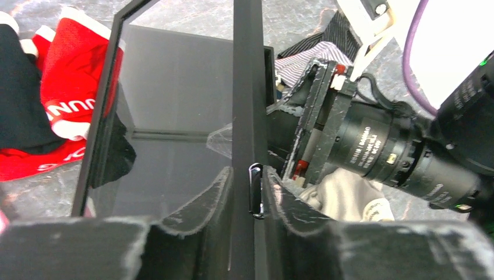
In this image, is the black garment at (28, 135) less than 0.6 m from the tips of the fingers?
yep
